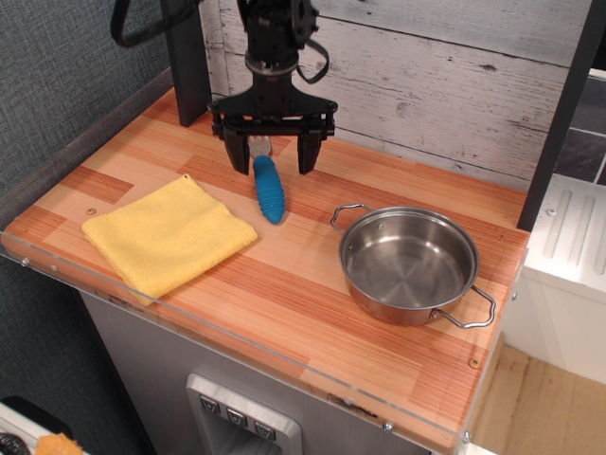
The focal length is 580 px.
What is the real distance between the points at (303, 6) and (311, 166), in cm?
14.2
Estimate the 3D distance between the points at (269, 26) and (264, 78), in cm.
4.3
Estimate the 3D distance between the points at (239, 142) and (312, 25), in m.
0.110
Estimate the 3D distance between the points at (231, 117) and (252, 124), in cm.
1.8
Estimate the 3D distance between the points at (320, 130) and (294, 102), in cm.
3.0
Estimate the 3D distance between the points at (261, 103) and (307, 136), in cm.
4.7
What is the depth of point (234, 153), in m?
0.479
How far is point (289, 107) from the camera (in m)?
0.449
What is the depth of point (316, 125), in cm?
46.7
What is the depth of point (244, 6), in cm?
40.0
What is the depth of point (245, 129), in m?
0.472
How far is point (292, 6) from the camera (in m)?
0.376
